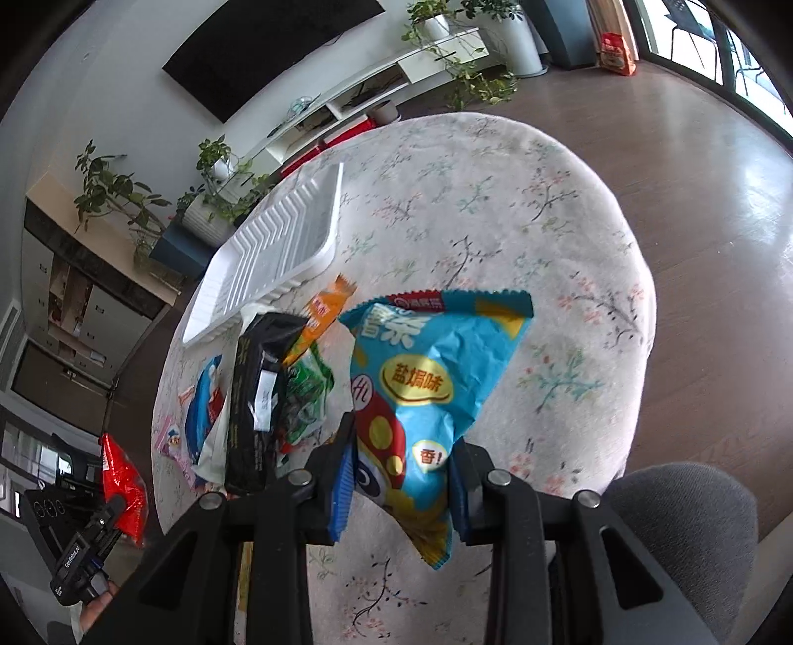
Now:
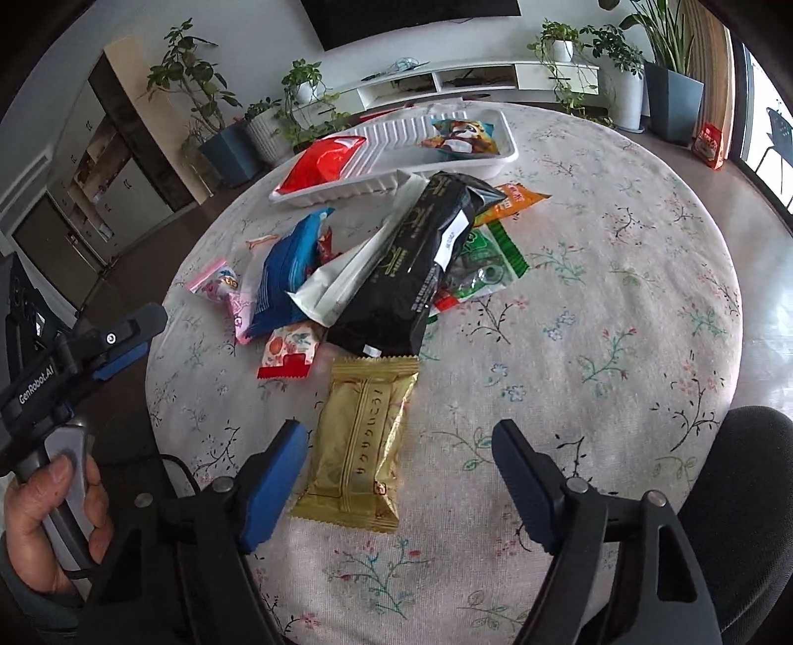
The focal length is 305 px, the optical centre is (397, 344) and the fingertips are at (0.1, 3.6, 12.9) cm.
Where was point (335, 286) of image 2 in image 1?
[215, 455]
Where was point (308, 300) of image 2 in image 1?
[206, 469]
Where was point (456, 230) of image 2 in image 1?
[267, 388]
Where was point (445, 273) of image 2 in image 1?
[280, 420]
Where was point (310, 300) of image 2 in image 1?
[206, 470]
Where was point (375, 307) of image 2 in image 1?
[237, 473]
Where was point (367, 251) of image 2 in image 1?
[222, 424]
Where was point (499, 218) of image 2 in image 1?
[316, 339]
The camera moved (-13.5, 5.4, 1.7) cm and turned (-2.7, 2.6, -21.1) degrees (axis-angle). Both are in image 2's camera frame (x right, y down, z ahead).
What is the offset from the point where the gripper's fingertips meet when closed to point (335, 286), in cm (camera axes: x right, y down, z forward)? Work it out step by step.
In image 1: (215, 455)
Lens distortion: too large to triangulate
Depth by eye ≈ 17.2 cm
Right of the camera ≈ -3.6 cm
Down from the camera ≈ -3.4 cm
From the fingertips = (right, down, depth) - fingertips = (-3.6, -3.4, 17.2) - (0.1, 3.6, 12.9) = (-3.7, -7.0, 4.3) cm
Between the fingers? no
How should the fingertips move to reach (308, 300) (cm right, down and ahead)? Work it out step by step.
In image 1: (206, 469)
Lens distortion: too large to triangulate
Depth by eye ≈ 17.3 cm
Right of the camera ≈ -5.3 cm
Down from the camera ≈ -2.6 cm
From the fingertips = (right, down, depth) - fingertips = (-5.3, -2.6, 17.3) - (0.1, 3.6, 12.9) = (-5.4, -6.2, 4.4) cm
Between the fingers? no
